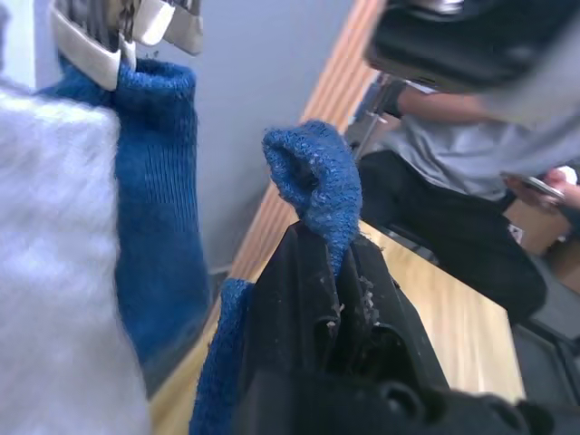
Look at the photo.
Q1. What's the camera depth reading for the surface at (321, 331)?
A1. Roughly 6.1 centimetres from the viewpoint.

Q2. Determine whether the surface at (220, 368) is positioned farther from the camera than the surface at (407, 136).
A2. no

Q3. Tell me: the surface at (277, 165) or the surface at (385, 326), which is nearer the camera?
A3. That would be the surface at (385, 326).

Q4. which is nearer, the surface at (520, 281) or the surface at (379, 284)
A4. The surface at (379, 284) is nearer the lens.

